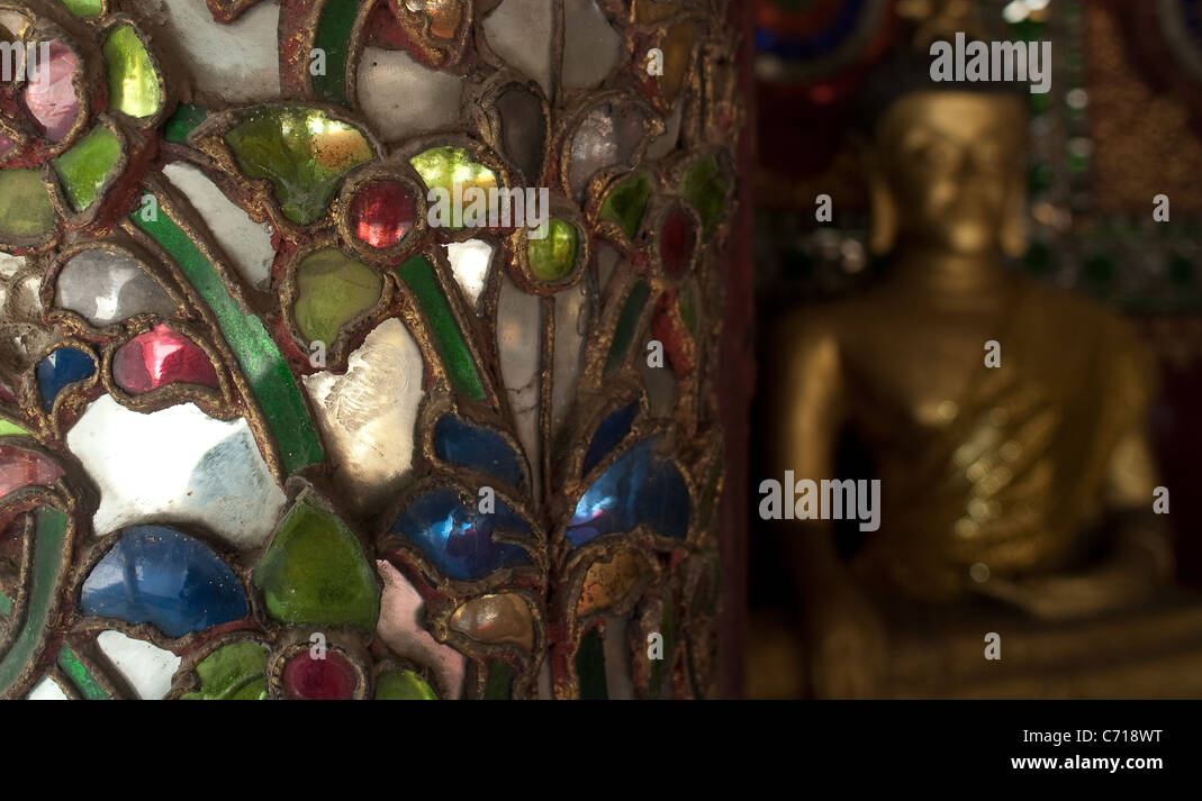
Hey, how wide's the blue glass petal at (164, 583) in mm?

30

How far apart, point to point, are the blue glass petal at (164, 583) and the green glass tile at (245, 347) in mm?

73

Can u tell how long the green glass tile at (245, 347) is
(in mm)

87

